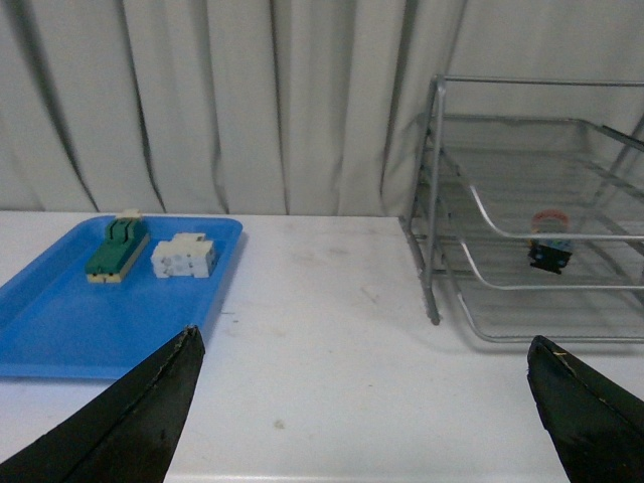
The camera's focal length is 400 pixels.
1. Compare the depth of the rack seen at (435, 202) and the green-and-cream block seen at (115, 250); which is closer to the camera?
rack
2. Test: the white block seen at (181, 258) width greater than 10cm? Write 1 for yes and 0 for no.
0
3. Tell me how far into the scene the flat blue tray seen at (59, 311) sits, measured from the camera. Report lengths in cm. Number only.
52
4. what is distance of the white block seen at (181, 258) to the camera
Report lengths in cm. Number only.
56
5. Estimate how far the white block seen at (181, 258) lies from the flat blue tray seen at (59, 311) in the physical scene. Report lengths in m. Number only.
0.17
